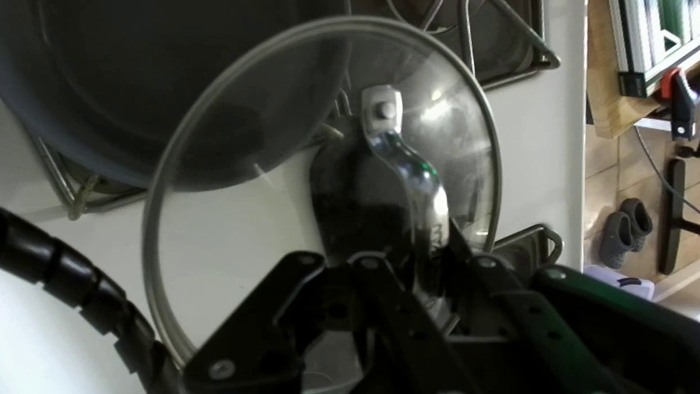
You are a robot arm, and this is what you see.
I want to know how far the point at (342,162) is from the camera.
16.5 centimetres
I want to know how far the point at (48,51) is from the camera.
23.4 centimetres
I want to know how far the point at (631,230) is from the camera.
193.4 centimetres
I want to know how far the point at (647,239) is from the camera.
207.3 centimetres
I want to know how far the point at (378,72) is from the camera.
16.8 centimetres
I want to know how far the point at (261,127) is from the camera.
16.4 centimetres
